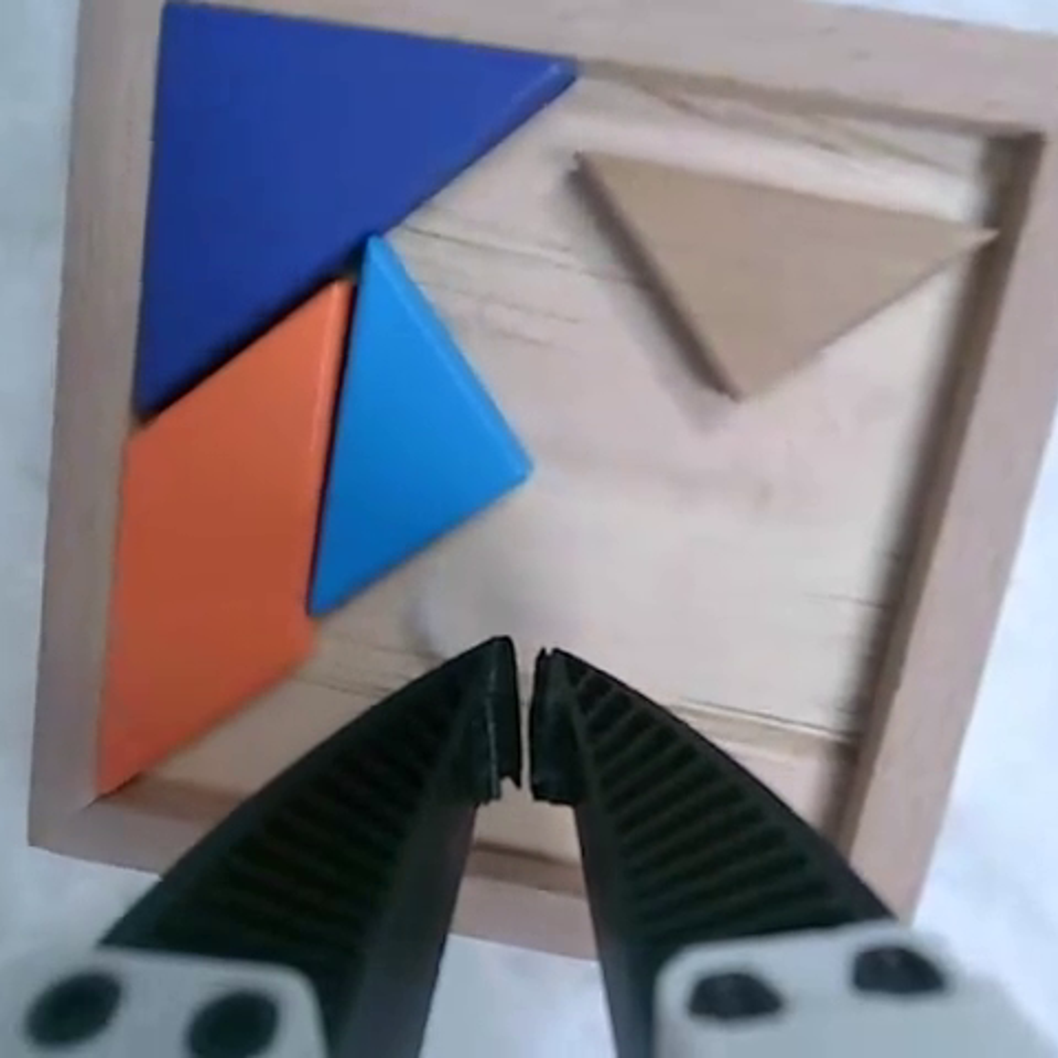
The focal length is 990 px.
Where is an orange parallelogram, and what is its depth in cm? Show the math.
Position in the image: (219, 554)
Edge pixels: (117, 525), (314, 548)
Size in the image = √((314 - 117)² + (548 - 525)²) = 198 px
Physical size ≈ 2.7 cm
Depth = focal length · physical size / size in the image = 990 · 2.7 / 198 = 13.5 cm
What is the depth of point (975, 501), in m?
0.128
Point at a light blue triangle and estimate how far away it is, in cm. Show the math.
Position in the image: (404, 441)
Edge pixels: (335, 424), (522, 453)
Size in the image = √((522 - 335)² + (453 - 424)²) = 189 px
Physical size ≈ 2.4 cm
Depth = focal length · physical size / size in the image = 990 · 2.4 / 189 = 12.6 cm
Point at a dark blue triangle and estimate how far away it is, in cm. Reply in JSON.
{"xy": [294, 166], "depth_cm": 12.3}
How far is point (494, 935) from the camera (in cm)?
14.3
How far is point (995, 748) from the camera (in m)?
0.136
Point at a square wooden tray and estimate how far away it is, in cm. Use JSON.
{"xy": [999, 508], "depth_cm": 12.8}
